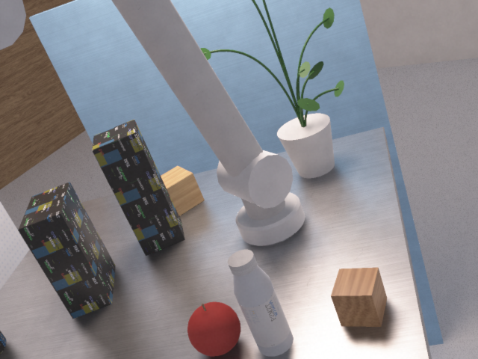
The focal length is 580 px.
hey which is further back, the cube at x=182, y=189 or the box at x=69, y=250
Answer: cube
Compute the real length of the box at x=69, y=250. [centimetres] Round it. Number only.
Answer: 20
